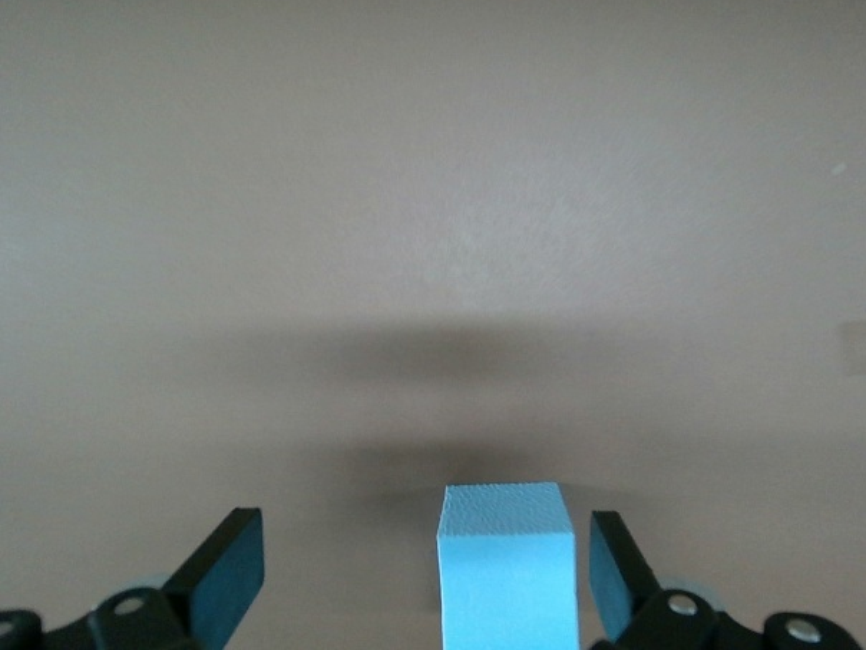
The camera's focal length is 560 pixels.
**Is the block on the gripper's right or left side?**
right

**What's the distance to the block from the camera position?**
0.237 meters

